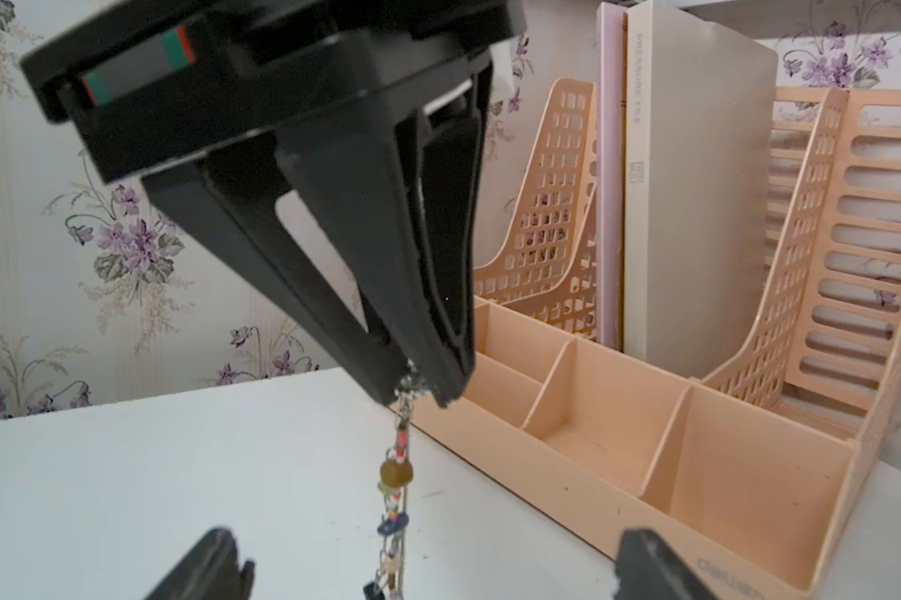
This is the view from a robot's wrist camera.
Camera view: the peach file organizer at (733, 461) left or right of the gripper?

Right

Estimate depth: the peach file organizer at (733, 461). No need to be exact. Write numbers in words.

Twelve inches

